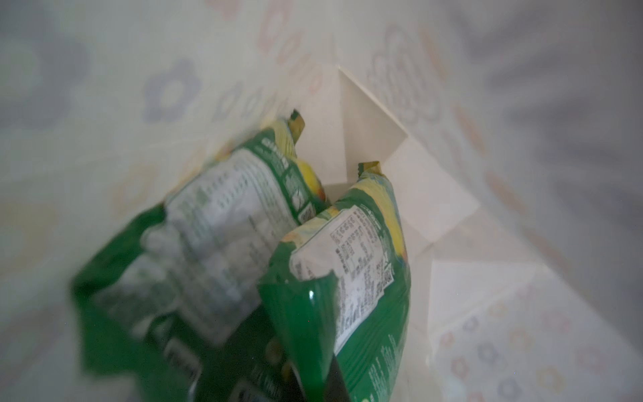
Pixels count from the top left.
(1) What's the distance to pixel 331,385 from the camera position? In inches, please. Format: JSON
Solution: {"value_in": 2.5}
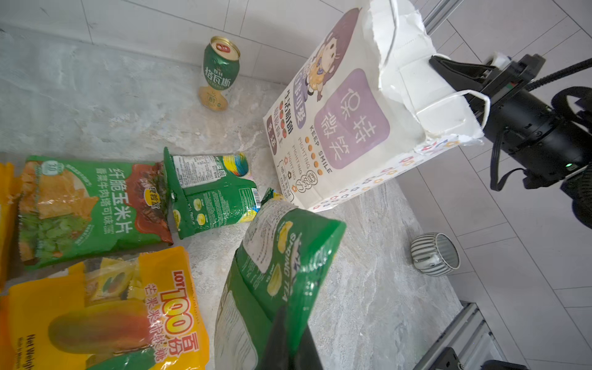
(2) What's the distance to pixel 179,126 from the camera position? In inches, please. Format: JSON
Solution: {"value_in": 15.5}
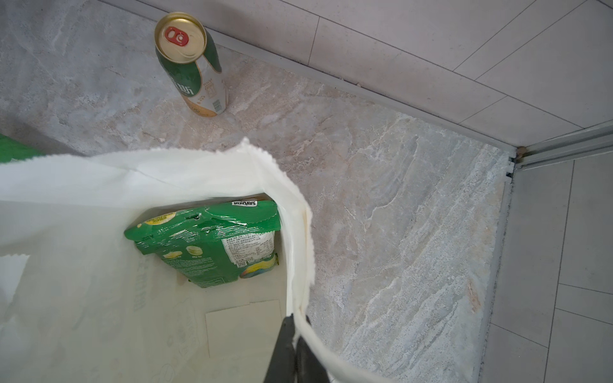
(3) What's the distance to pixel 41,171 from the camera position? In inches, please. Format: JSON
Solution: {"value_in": 3.4}
